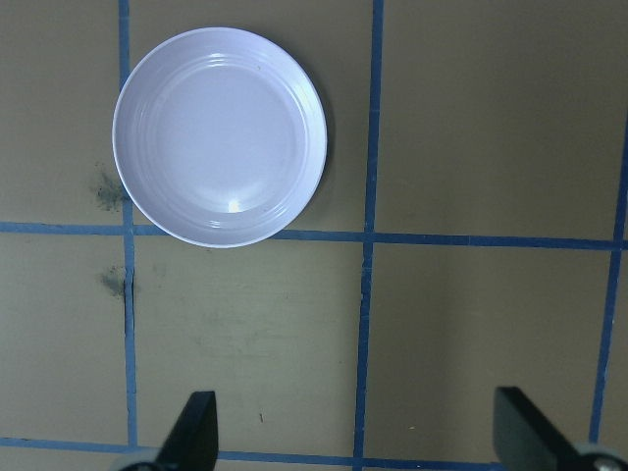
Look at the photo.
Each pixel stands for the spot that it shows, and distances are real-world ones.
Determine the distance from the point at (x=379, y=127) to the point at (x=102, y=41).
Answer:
Looks like 27.7cm.
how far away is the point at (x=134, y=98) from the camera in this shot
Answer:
That's 41.8cm.
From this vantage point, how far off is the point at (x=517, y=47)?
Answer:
Approximately 41.8cm.
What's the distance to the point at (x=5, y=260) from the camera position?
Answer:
The depth is 46.3cm.
